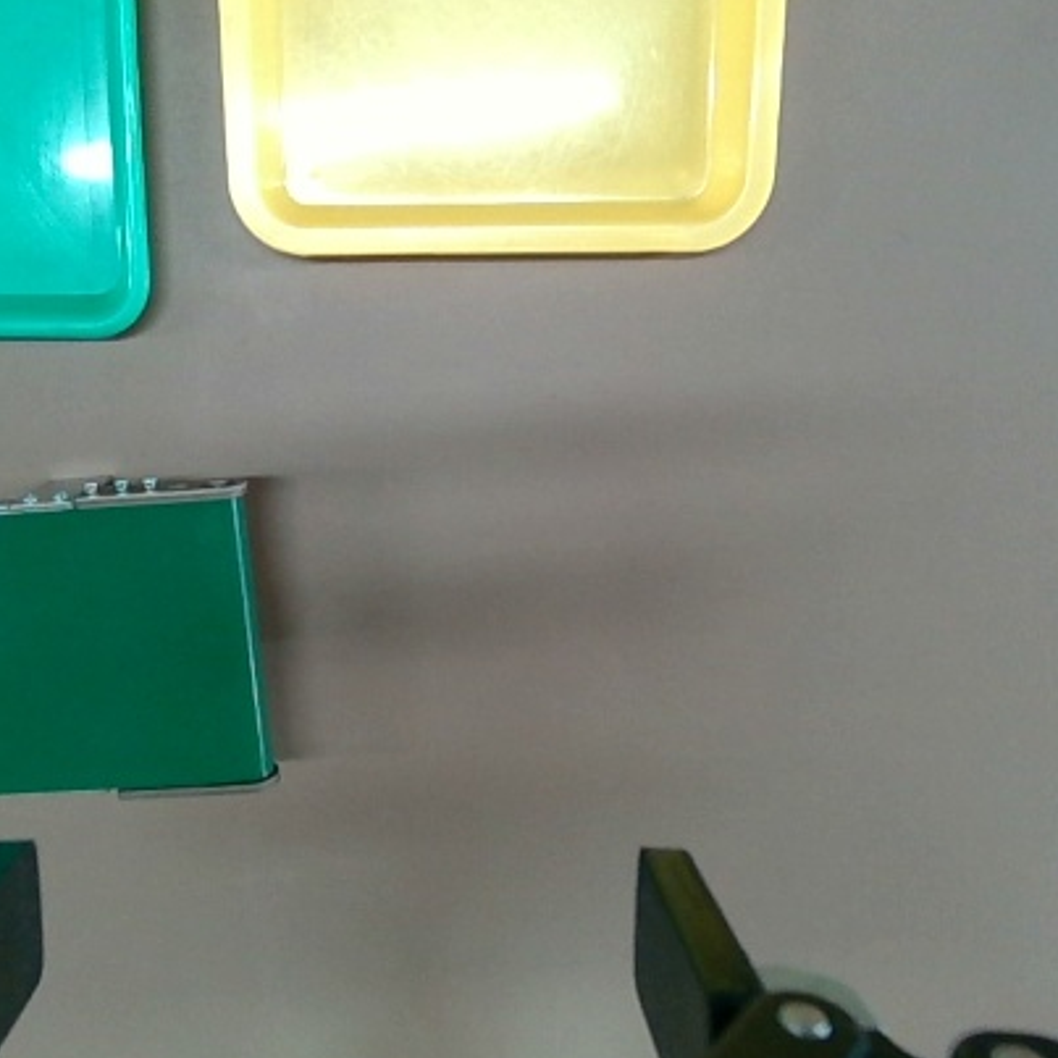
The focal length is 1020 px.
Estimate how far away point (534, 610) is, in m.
0.573
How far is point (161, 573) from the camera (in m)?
0.499
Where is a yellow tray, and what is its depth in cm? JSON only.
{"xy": [481, 59], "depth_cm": 50.3}
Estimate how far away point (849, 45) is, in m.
0.500
